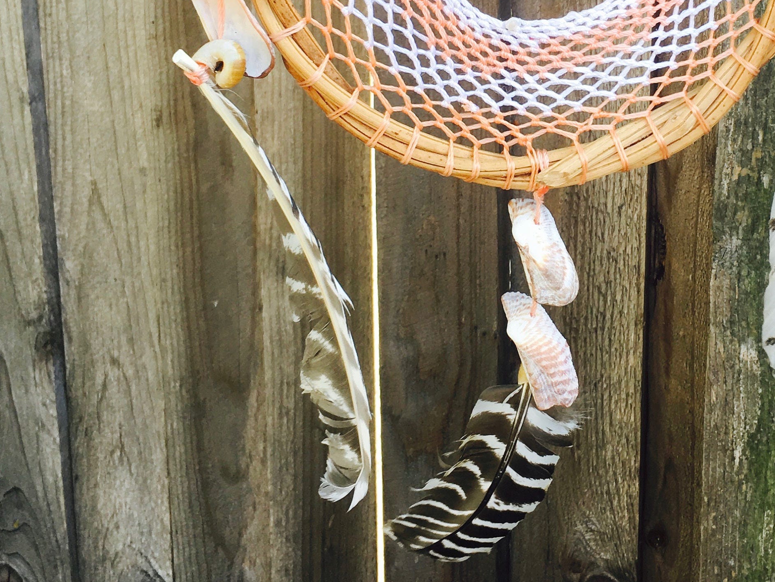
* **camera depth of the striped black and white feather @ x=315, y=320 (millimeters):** 898
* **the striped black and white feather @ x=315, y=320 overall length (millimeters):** 252
